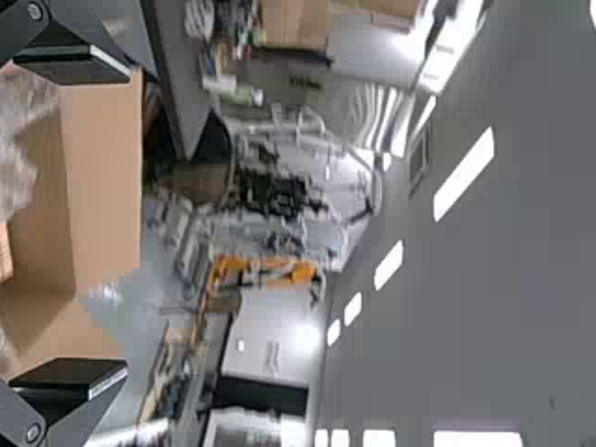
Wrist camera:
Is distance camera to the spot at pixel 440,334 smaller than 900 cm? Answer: Yes.
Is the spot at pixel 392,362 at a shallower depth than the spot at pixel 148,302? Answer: No.
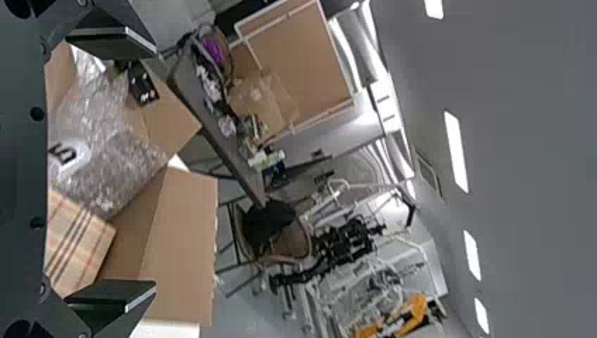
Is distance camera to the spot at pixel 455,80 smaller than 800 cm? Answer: Yes.
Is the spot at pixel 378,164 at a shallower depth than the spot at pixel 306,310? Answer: No.
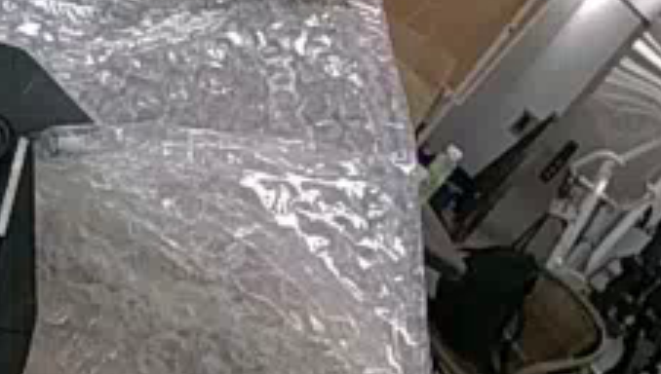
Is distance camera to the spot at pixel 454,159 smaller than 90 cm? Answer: No.
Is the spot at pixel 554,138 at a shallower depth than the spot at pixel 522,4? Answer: No.
